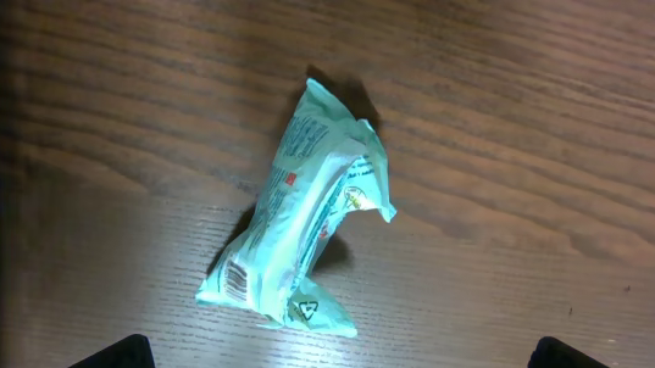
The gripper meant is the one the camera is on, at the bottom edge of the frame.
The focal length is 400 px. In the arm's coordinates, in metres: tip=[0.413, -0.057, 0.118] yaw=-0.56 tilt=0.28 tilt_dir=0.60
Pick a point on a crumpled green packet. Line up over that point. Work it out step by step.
Crumpled green packet: at (305, 213)
Spot straight below the gripper: (315, 260)
Error right in the image ~ -0.004 m
Error up in the image ~ 0.021 m
Image right, in the arm's axes = (cos(yaw), sin(yaw)) = (cos(-0.56), sin(-0.56)) = (0.847, -0.531)
Image up, in the arm's axes = (-sin(yaw), cos(yaw)) = (0.531, 0.847)
Move = error right * image right + error up * image up = -0.004 * (0.847, -0.531) + 0.021 * (0.531, 0.847) = (0.008, 0.020) m
Target = tip + move = (0.413, -0.057) + (0.008, 0.020) = (0.421, -0.037) m
Distance to move = sqrt(0.008**2 + 0.020**2) = 0.022 m
Lined up already (within 0.02 m)? 0.022 >= 0.02, so no
